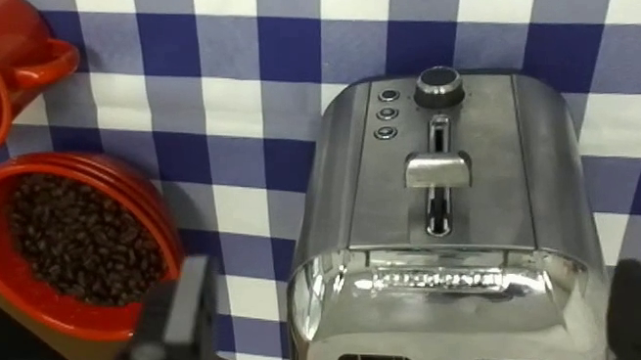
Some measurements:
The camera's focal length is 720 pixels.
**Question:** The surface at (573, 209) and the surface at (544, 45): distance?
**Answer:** Estimated: 132 mm.

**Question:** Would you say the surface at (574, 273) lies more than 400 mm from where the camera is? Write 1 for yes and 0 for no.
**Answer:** 0

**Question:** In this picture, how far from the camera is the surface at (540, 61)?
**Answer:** About 440 mm from the camera.

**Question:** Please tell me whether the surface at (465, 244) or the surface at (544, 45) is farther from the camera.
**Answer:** That's the surface at (544, 45).

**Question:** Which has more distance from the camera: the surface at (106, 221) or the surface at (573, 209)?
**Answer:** The surface at (106, 221) is further.

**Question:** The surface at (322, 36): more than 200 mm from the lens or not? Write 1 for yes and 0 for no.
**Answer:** 1

